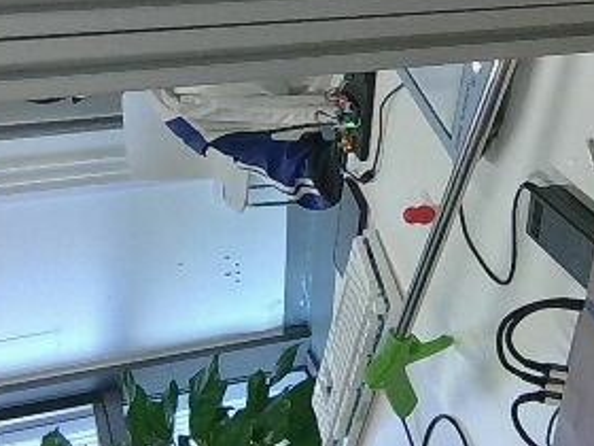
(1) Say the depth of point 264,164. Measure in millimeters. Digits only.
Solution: 1759
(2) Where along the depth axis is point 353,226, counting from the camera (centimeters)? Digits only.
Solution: 139.1
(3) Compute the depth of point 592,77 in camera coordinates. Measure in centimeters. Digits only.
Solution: 76.8
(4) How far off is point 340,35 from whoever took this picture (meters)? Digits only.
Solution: 0.486
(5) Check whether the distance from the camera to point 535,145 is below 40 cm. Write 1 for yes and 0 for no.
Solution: 0
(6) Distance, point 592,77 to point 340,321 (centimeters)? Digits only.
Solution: 72.6
